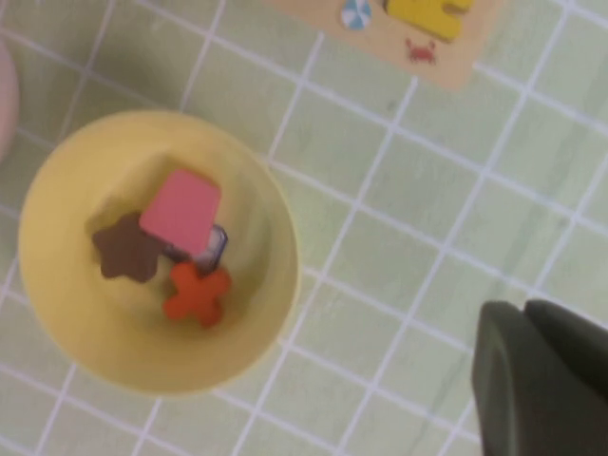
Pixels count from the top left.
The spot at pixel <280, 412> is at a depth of 307 millimeters.
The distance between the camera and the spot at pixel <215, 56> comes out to 281 millimeters.
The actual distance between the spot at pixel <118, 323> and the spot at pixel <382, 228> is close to 139 millimeters.
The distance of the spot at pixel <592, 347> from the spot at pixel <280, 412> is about 233 millimeters.
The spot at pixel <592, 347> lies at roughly 94 millimeters from the camera.
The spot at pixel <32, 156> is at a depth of 298 millimeters.
